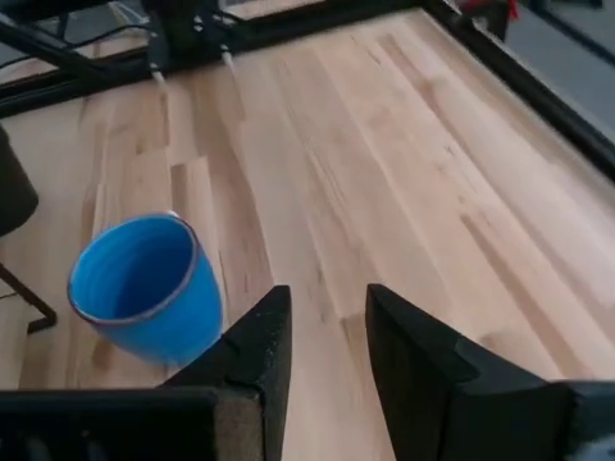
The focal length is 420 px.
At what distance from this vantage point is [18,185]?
0.445 m

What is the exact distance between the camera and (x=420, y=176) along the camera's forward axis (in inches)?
16.71

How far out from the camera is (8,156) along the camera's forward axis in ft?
1.403

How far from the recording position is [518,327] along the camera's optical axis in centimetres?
31.4

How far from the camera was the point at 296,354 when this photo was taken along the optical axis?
0.322m

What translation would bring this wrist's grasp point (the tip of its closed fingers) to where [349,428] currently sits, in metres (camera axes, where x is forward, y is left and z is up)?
(0.174, -0.022, -0.116)

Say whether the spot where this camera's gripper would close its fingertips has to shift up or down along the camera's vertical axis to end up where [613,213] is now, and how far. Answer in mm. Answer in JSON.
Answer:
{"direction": "up", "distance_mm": 34}

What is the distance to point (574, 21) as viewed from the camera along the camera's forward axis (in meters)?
2.176

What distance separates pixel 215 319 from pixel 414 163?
259 millimetres

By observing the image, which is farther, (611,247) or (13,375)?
(611,247)

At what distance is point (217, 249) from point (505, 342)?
256 millimetres

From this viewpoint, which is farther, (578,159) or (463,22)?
(463,22)

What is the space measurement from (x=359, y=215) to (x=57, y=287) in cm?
30.0

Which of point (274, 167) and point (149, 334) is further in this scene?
point (274, 167)

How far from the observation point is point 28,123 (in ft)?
1.947

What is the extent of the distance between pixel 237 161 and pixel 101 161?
0.594ft

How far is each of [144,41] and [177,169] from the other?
355mm

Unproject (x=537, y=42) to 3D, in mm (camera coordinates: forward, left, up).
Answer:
(2094, -1136, 930)

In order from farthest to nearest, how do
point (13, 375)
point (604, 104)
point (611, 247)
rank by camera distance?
point (604, 104) → point (611, 247) → point (13, 375)

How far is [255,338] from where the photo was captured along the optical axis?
74 mm

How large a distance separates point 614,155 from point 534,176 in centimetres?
7.1

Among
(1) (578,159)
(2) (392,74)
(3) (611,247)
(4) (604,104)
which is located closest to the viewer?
(3) (611,247)

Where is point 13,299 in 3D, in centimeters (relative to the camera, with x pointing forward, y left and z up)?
(33.4, 24.4, -5.7)

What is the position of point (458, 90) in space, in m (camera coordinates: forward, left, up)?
(0.506, -0.180, 0.168)

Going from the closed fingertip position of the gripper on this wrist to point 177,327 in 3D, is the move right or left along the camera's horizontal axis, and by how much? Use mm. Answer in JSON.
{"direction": "left", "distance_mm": 92}

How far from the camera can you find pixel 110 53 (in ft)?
2.264

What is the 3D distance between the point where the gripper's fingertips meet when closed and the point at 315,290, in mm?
248
